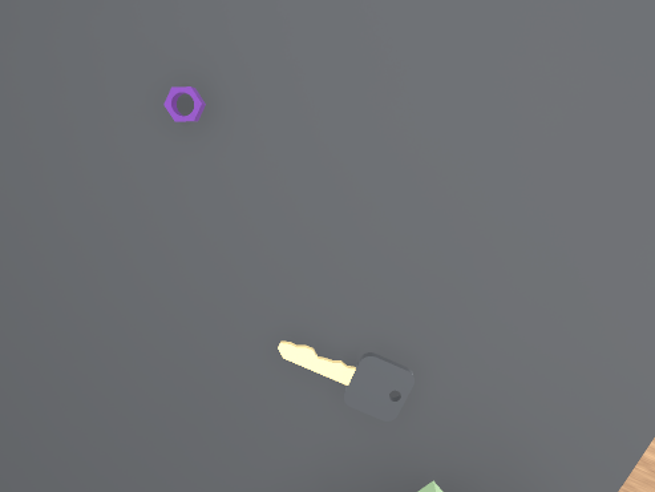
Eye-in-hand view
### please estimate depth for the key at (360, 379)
7.3 inches

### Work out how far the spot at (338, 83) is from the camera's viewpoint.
6.8 inches

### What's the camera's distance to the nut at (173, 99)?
6.7 inches

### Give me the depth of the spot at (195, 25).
6.7 inches

